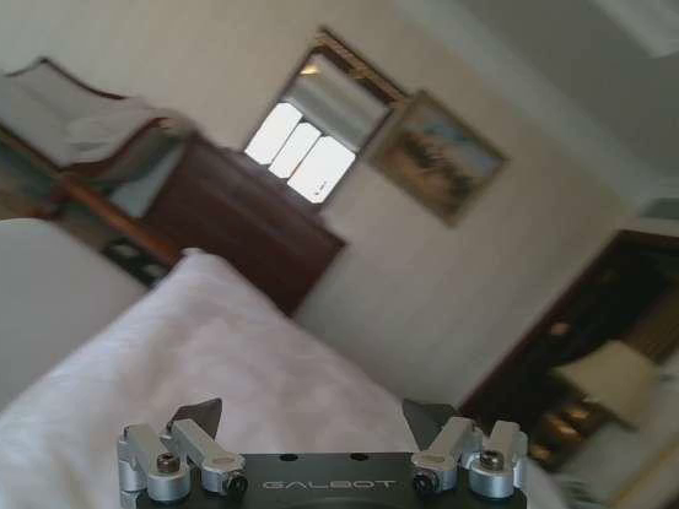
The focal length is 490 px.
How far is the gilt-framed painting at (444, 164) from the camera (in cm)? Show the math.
Real span ≈ 75.2 cm
Opposite edges: (395, 125), (479, 193)
Span in the image = √((479 - 395)² + (193 - 125)²) = 108 px
Distance from the camera = focal length · real span / span in the image = 490 · 75.2 / 108 = 341.2 cm
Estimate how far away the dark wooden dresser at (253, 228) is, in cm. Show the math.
Real span ≈ 108.3 cm
Opposite edges: (170, 176), (322, 271)
Span in the image = √((322 - 170)² + (271 - 176)²) = 179 px
Distance from the camera = focal length · real span / span in the image = 490 · 108.3 / 179 = 296.5 cm
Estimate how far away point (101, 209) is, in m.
1.56
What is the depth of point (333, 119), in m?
3.20
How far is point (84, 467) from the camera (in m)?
0.51
